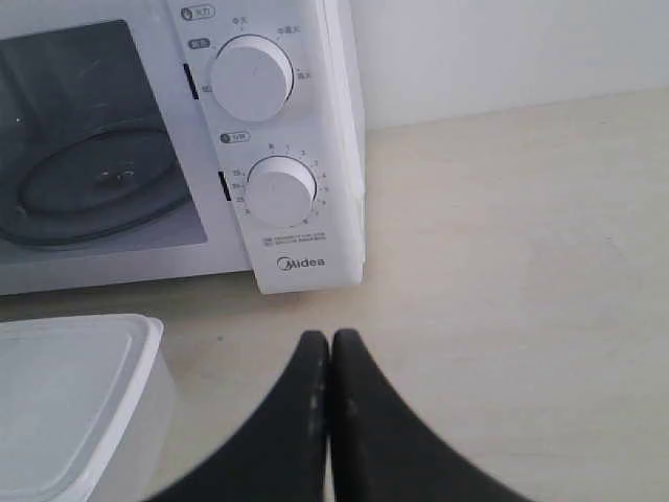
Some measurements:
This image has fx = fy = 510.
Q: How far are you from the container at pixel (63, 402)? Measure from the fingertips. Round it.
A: approx 10 inches
